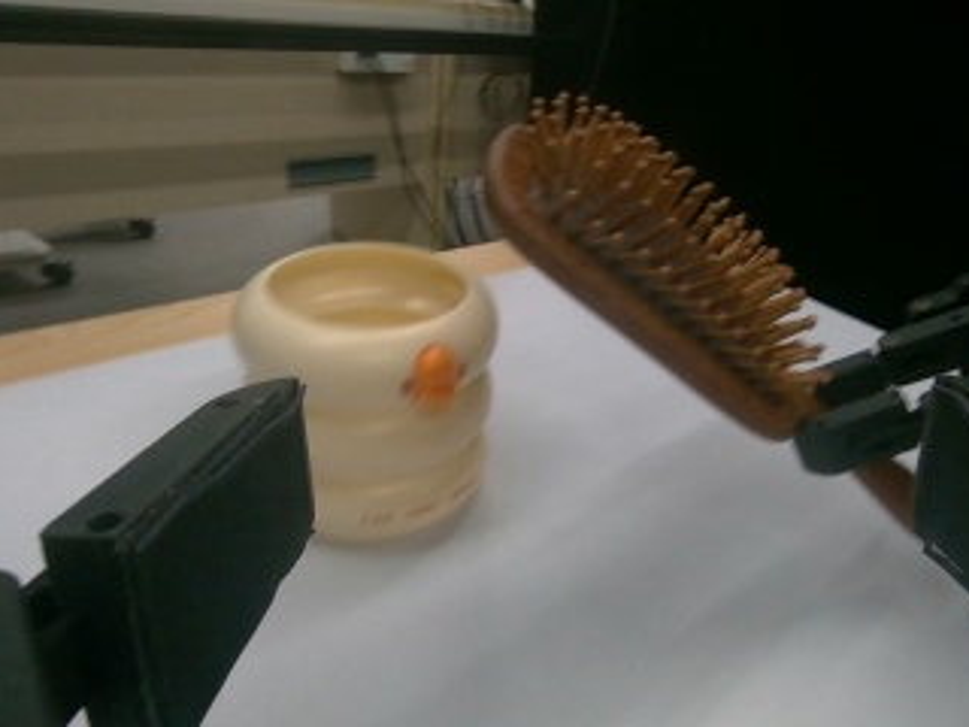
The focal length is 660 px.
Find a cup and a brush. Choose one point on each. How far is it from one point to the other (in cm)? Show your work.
Cup: at (407, 377), depth ≈ 23.1 cm
Brush: at (613, 216), depth ≈ 18.8 cm
Gap in the image plane ≈ 8.2 cm
Depth gap = 23.1 - 18.8 = 4.3 cm
Distance = √(gap in the image plane² + depth gap²) = √(8.2² + 4.3²) = 9.3 cm
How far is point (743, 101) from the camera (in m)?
1.379
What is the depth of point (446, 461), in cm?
27.5
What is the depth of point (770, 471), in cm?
35.0
